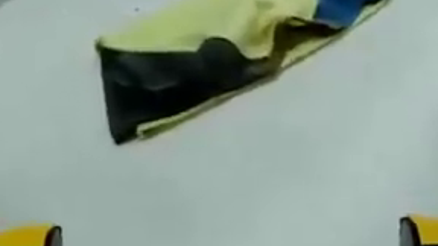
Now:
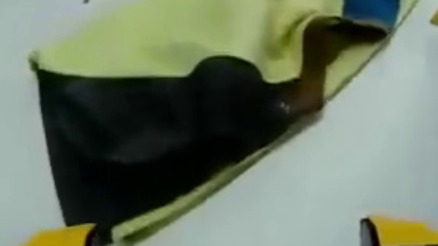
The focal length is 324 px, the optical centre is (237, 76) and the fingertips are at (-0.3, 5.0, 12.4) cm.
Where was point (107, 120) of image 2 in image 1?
[144, 73]
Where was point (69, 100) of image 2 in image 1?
[121, 65]
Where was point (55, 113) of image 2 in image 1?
[111, 73]
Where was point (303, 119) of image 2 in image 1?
[265, 77]
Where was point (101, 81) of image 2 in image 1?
[143, 54]
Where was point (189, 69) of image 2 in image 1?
[197, 46]
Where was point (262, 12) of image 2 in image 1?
[250, 16]
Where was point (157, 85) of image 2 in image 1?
[177, 56]
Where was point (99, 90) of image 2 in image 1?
[141, 59]
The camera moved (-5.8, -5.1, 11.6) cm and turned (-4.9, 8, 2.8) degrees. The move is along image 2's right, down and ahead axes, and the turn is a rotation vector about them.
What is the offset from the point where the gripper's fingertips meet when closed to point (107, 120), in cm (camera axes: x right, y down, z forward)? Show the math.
In image 1: (144, 73)
Lens distortion: large, but it mostly cancels out here
Corrected for the turn = (144, 73) rotated by (4.9, -8, -2.8) degrees = (91, 50)
Parallax in y = 50 - 120 = -70 px
Pixels from centre = 50 - 76 = -26 px
Depth = (focal length * move down - pixels from centre * move ahead) / parallax = (324 * (-5.1) - (-26) * 11.6) / (-70) = (-1652.4 - (-301.6)) / (-70) = -1350.8 / (-70) = 19.3 cm
Right of the camera: about -8.3 cm
Down from the camera: about 2.8 cm
Offset = (right, down, depth) - fingertips = (-8.3, 2.8, 19.3) - (-0.3, 5.0, 12.4) = (-8.0, -2.2, 6.9) cm
Between the fingers? no
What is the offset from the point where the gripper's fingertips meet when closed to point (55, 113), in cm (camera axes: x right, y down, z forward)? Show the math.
In image 1: (111, 73)
Lens distortion: too large to triangulate
Depth by eye: about 20.0 cm
Right of the camera: about -12.7 cm
Down from the camera: about 2.6 cm
Offset = (right, down, depth) - fingertips = (-12.7, 2.6, 20.0) - (-0.3, 5.0, 12.4) = (-12.4, -2.4, 7.6) cm
Between the fingers? no
